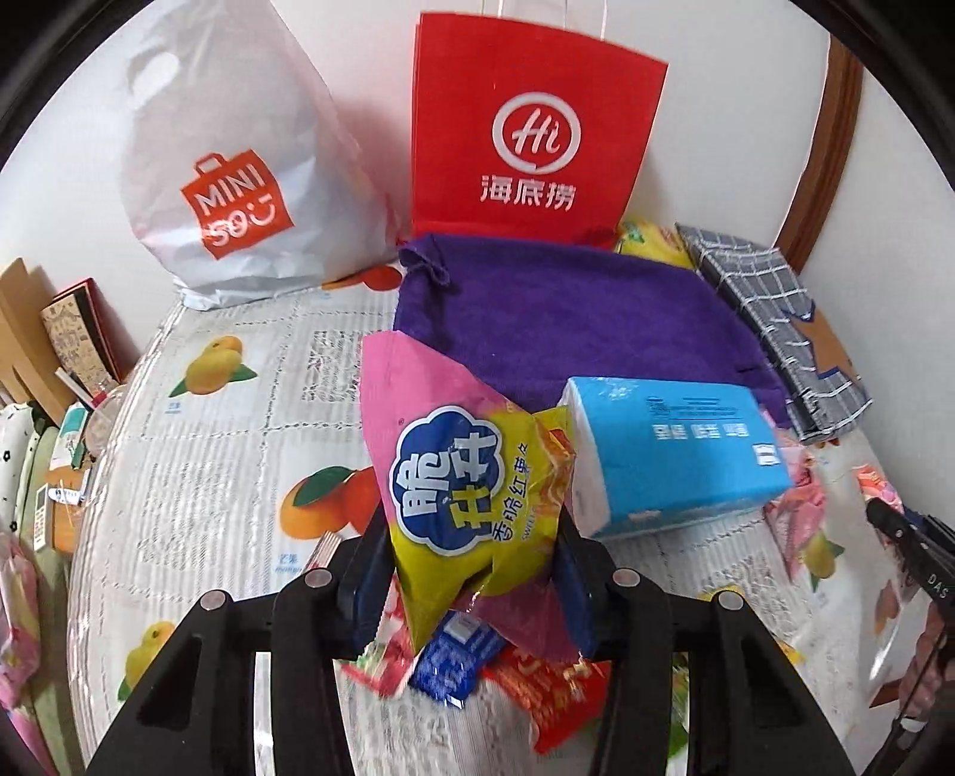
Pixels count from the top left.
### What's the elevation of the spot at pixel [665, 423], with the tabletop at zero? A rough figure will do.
61 mm

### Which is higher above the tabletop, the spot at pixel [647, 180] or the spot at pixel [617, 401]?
The spot at pixel [647, 180]

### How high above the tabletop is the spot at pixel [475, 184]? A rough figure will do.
90 mm

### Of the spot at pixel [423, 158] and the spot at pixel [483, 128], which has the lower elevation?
The spot at pixel [423, 158]

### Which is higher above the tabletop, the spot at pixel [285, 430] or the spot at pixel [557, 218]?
The spot at pixel [557, 218]

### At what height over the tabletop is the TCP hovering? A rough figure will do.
74 mm

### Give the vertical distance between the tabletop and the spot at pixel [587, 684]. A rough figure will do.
40 mm

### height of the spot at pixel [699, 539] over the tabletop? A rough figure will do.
0 mm

